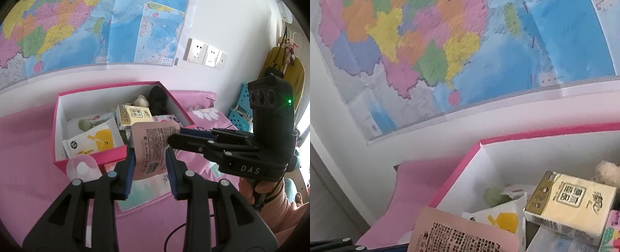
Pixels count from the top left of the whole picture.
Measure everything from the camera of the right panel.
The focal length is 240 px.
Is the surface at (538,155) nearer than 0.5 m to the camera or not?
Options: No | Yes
Yes
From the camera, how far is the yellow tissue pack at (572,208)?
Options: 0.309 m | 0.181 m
0.181 m
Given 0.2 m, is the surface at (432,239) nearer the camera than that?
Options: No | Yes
Yes
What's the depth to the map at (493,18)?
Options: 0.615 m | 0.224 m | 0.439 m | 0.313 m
0.313 m
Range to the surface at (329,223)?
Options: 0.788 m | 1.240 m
1.240 m
